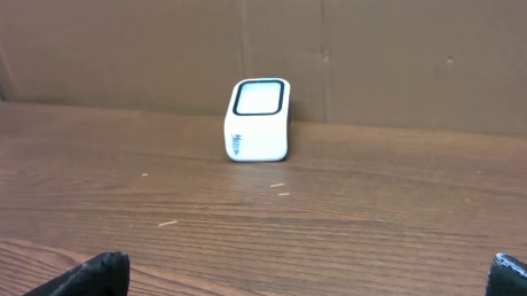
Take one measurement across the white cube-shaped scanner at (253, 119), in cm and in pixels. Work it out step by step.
Physical size ≈ 9.2 cm
Opposite edges: (225, 119), (289, 119)
Size in the image = 289 − 225 = 64 px
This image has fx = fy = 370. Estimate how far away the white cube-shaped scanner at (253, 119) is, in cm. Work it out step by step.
Depth = focal length × physical size / size in the image = 370 × 9.2 / 64 = 53.2 cm
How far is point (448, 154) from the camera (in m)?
0.54
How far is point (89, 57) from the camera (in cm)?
78.3
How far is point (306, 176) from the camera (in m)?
0.50
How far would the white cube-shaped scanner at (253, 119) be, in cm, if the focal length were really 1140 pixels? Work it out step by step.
Depth = focal length × physical size / size in the image = 1140 × 9.2 / 64 = 163.9 cm
